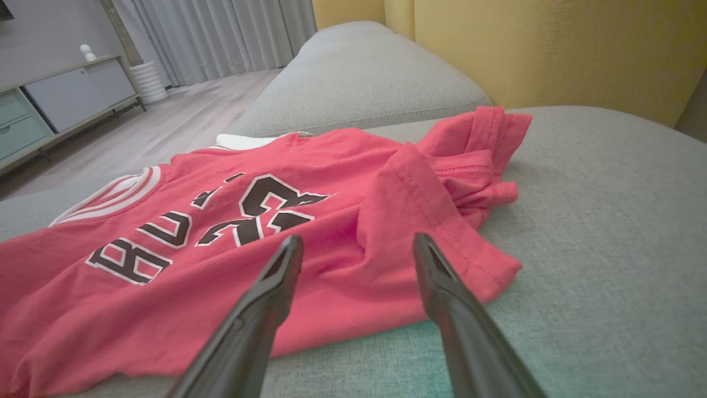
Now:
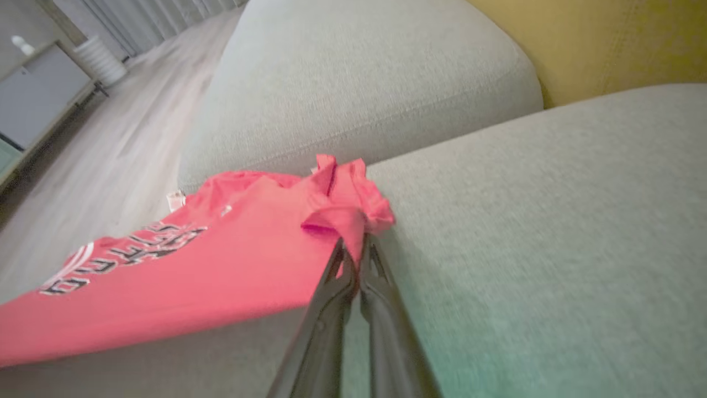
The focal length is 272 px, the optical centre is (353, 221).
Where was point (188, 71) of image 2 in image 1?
[225, 104]
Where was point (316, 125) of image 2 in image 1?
[343, 112]
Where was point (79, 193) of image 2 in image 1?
[98, 176]
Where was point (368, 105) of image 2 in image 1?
[381, 105]
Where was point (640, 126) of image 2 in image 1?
[539, 111]
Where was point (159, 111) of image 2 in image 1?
[192, 128]
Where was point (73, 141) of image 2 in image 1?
[103, 138]
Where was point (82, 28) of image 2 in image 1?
[141, 54]
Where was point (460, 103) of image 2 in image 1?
[442, 113]
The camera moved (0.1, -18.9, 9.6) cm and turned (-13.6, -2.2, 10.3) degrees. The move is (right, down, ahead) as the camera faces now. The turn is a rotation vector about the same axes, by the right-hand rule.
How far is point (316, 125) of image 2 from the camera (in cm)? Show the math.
Same point in image 1: (343, 112)
Lens distortion: small
Corrected for the turn = (343, 112) rotated by (13.6, 2.2, -10.3) degrees = (325, 31)
Disparity in y = 31 − 125 = -94 px
Pixels from centre = 31 − 221 = -190 px
Depth = (focal length × move down − pixels from centre × move ahead) ÷ disparity = (272 × (-18.9) − (-190) × 9.6) ÷ (-94) = (-5140.8 − (-1824)) ÷ (-94) = -3316.8 ÷ (-94) = 35.3 cm
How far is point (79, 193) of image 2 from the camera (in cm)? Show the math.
Same point in image 1: (98, 176)
Lens distortion: too large to triangulate
Depth ≈ 130.0 cm
